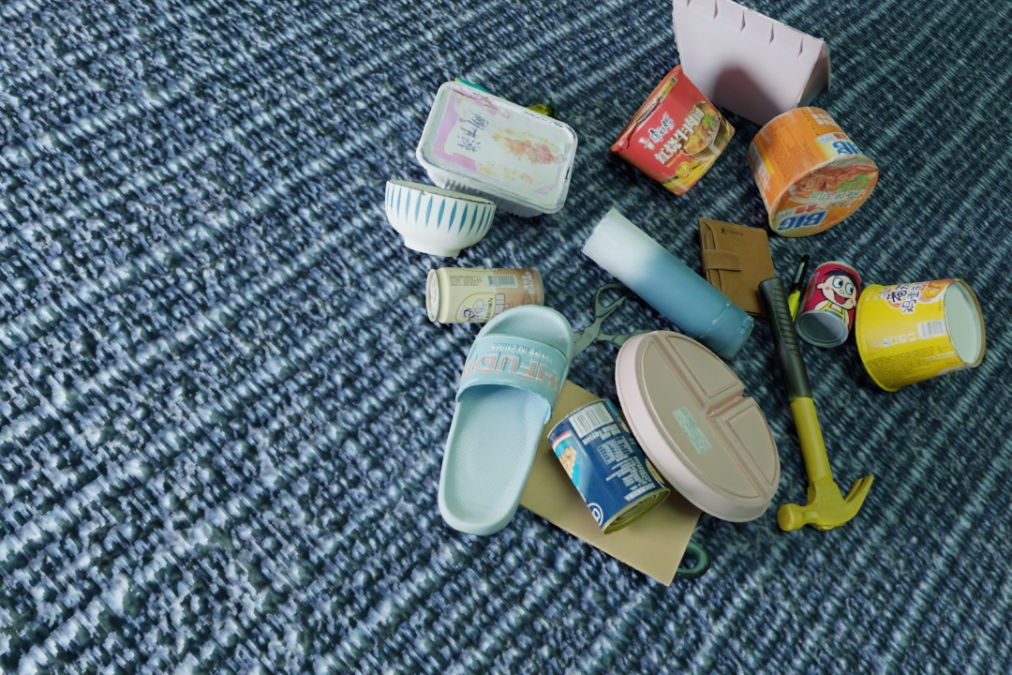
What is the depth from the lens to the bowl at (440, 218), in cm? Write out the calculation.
Edges: (385, 198), (492, 223)
Actual span across the view ≈ 11.7 cm
Apparent span = √((492 − 385)² + (223 − 198)²) = 110 px
Focal length ≈ 860 px
Depth = focal length × actual span ÷ apparent span = 860 × 11.7 ÷ 110 = 91.5 cm
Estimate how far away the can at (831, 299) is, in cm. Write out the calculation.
Edges: (841, 262), (815, 346)
Actual span across the view ≈ 11.0 cm
Apparent span = √((841 − 815)² + (346 − 262)²) = 88 px
Depth = focal length × actual span ÷ apparent span = 860 × 11.0 ÷ 88 = 107.5 cm
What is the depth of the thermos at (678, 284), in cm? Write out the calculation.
Edges: (593, 227), (743, 344)
Actual span across the view ≈ 22.1 cm
Apparent span = √((743 − 593)² + (344 − 227)²) = 190 px
Depth = focal length × actual span ÷ apparent span = 860 × 22.1 ÷ 190 = 100.0 cm
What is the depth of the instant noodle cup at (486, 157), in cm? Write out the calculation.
Edges: (424, 125), (570, 180)
Actual span across the view ≈ 18.2 cm
Apparent span = √((570 − 424)² + (180 − 125)²) = 156 px
Depth = focal length × actual span ÷ apparent span = 860 × 18.2 ÷ 156 = 100.3 cm
